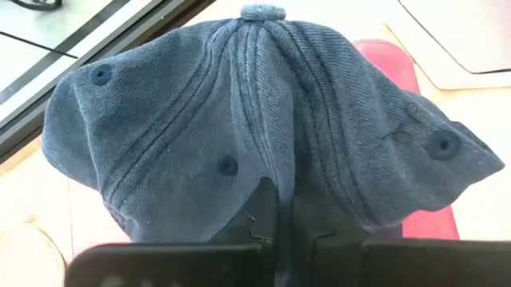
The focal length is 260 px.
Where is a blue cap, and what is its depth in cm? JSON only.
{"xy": [263, 127], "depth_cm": 9.5}
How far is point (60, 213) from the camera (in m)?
0.23
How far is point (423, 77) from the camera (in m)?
0.17
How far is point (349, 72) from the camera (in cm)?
9.5
